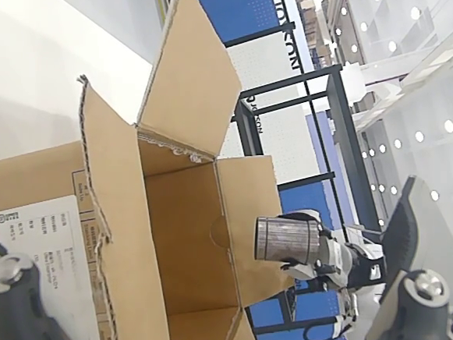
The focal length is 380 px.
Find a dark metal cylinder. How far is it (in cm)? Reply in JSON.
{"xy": [280, 239], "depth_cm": 43.9}
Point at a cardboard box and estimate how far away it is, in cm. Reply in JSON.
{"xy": [169, 214], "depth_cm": 58.2}
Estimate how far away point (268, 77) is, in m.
3.51
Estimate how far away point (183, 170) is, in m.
0.58
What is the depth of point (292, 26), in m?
3.53
